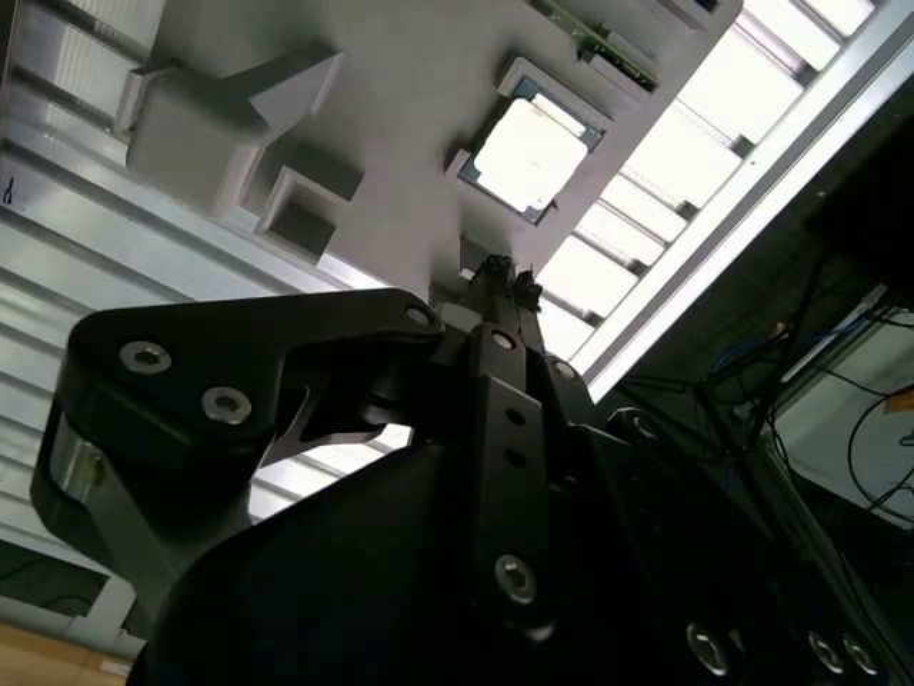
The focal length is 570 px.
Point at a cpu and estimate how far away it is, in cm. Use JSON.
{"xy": [531, 150], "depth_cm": 26.6}
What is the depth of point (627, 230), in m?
0.309
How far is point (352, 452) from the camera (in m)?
0.399
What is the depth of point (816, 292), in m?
1.230
